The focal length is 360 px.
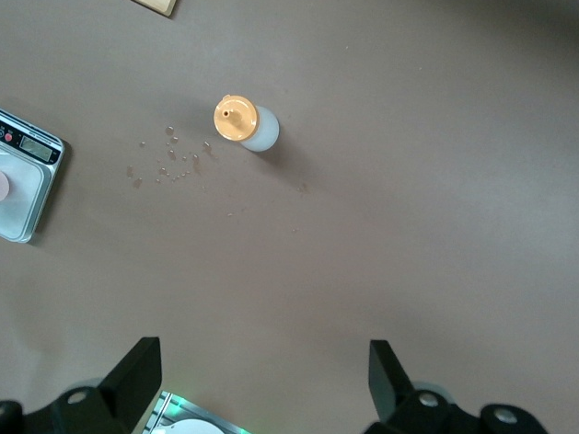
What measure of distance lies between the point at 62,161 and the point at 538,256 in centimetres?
82.9

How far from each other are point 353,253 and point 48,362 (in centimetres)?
62.4

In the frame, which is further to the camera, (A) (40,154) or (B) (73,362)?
(B) (73,362)

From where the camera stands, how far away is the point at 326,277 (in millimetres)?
617

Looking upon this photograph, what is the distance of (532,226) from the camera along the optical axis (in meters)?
0.576

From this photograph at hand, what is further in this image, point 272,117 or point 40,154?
point 40,154

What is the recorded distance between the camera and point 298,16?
553 mm

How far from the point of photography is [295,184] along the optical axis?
1.952ft

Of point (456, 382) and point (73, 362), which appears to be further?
point (73, 362)

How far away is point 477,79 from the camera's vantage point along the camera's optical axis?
547mm

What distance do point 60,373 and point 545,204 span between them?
929 mm

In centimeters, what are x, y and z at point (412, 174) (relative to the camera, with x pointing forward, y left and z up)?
(57.8, -20.1, 7.0)

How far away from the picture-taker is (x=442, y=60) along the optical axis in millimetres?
546

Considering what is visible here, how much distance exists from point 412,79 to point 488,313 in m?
0.412

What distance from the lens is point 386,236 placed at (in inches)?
23.51

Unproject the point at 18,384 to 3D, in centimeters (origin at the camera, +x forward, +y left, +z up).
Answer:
(70.0, 53.4, -33.2)

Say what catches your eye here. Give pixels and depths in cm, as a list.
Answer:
- sauce [248, 124]: 42.8 cm

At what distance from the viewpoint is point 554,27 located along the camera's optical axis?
528 millimetres
